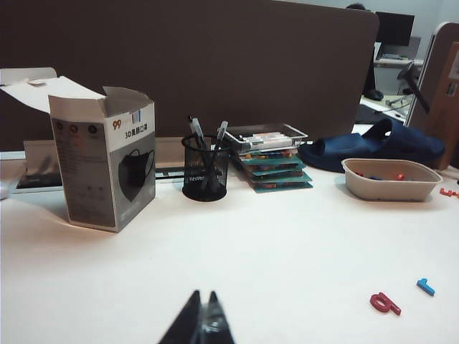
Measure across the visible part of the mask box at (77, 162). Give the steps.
Real size ≈ 22.5 cm
Edges: (77, 84), (78, 225)
Size in pixels = √((78 - 77)² + (225 - 84)²) = 141 px
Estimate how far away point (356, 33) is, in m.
0.778
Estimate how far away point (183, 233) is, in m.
0.489
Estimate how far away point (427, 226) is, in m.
0.565
